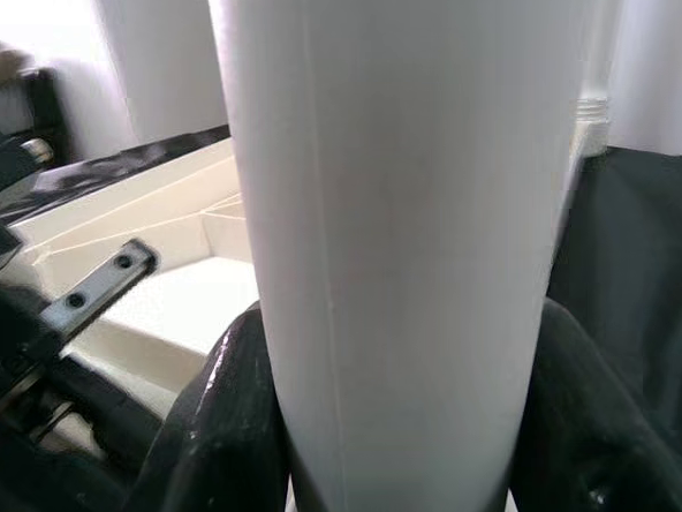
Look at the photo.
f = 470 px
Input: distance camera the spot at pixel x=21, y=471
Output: 0.122 m
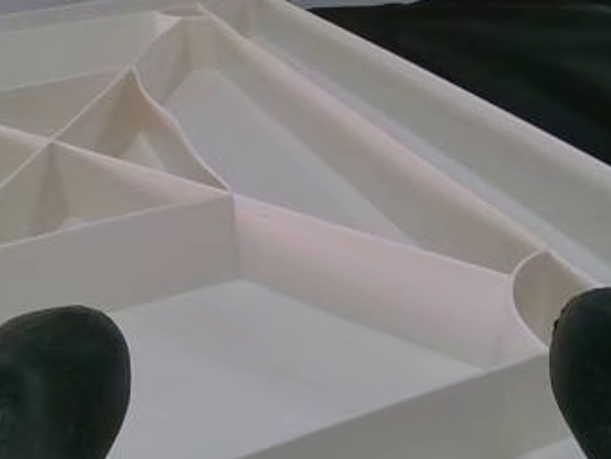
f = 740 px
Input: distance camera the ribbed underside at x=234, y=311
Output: 0.253 m
